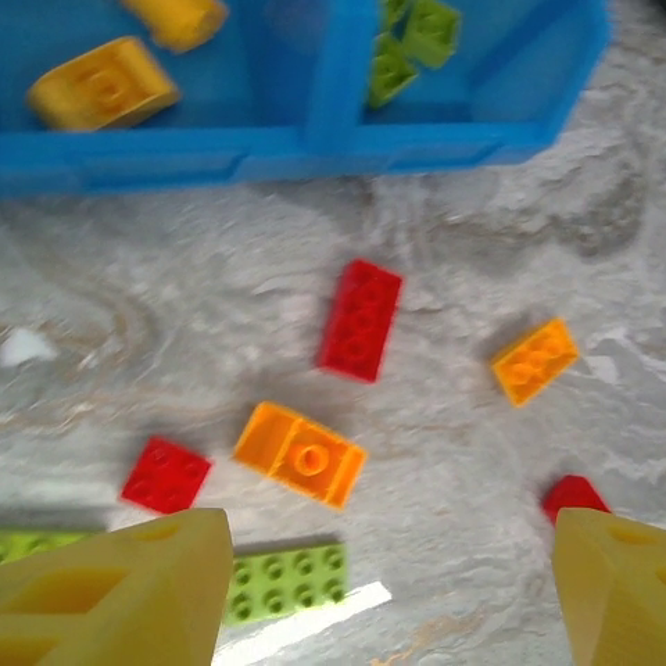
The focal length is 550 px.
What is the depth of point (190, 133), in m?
0.238
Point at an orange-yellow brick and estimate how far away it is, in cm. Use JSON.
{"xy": [533, 361], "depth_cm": 35.1}
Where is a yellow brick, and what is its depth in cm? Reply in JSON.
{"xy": [114, 86], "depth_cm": 25.7}
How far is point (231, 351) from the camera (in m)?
0.289
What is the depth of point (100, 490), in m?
0.255
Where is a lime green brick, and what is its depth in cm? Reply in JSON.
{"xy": [283, 583], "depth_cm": 27.5}
